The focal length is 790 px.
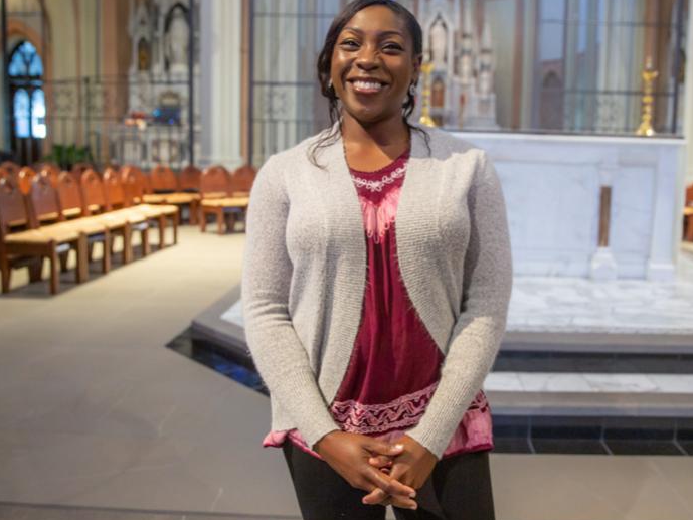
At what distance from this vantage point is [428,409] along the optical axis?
134 centimetres

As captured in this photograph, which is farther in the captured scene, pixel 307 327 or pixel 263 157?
pixel 263 157

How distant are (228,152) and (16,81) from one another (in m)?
10.8

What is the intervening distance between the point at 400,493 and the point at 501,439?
237cm

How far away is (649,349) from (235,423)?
7.33 ft

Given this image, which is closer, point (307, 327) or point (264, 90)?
point (307, 327)

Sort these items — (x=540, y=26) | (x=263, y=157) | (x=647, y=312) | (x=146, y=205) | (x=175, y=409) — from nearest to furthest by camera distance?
(x=175, y=409) < (x=647, y=312) < (x=146, y=205) < (x=263, y=157) < (x=540, y=26)

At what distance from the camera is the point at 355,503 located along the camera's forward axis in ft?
4.63

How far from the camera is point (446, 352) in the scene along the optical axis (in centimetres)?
140

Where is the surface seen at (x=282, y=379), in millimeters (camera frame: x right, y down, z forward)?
(-111, 208, 1389)

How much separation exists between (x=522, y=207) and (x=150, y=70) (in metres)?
12.1

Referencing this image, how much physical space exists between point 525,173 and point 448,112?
11.7 metres

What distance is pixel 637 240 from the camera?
246 inches

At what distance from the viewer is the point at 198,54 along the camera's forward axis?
16616 millimetres

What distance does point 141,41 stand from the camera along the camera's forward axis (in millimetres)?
16852

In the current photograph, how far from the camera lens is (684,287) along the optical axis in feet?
19.8

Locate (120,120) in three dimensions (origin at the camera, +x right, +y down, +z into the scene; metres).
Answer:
(-4.62, -2.86, 16.55)

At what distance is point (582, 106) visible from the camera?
15.3 meters

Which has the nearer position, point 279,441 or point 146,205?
point 279,441

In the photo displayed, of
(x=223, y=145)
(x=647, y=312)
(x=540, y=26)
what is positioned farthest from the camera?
(x=540, y=26)

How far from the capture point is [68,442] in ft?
11.1

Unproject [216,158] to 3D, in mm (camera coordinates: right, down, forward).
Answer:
(-2032, -1598, 12610)

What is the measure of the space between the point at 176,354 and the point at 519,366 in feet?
6.64
